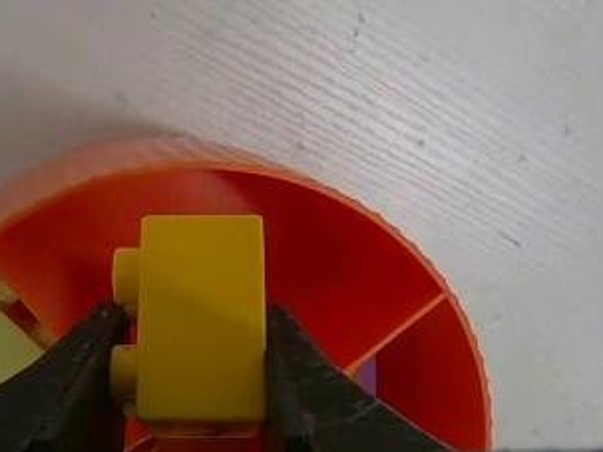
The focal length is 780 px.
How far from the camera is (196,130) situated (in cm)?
25.1

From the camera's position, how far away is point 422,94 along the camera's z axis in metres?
0.272

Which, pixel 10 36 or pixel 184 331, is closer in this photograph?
pixel 184 331

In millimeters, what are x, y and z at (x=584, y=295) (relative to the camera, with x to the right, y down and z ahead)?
(107, 27, 310)

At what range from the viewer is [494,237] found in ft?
0.960

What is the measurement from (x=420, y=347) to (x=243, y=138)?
0.094m

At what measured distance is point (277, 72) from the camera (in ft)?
0.835

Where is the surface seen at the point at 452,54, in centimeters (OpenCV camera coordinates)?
(5.1, -5.8, 27.2)

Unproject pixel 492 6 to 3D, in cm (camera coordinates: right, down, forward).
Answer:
(6.4, -7.4, 27.2)

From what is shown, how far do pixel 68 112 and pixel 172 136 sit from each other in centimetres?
3.3

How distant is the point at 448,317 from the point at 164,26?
4.96 inches

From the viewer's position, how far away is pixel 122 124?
0.243 metres

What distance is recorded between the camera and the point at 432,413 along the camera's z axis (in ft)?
0.681

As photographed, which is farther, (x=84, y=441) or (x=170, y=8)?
(x=170, y=8)

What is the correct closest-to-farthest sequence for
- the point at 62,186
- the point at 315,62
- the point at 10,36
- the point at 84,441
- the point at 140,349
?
the point at 84,441
the point at 140,349
the point at 62,186
the point at 10,36
the point at 315,62

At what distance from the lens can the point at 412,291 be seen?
0.601 ft

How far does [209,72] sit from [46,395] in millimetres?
169

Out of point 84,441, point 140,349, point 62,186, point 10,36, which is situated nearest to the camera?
point 84,441

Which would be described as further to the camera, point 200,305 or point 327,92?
point 327,92

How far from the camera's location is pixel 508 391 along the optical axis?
30.9cm

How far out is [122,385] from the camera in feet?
0.392

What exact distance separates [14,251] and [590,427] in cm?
25.5

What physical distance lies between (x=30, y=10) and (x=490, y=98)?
157 mm
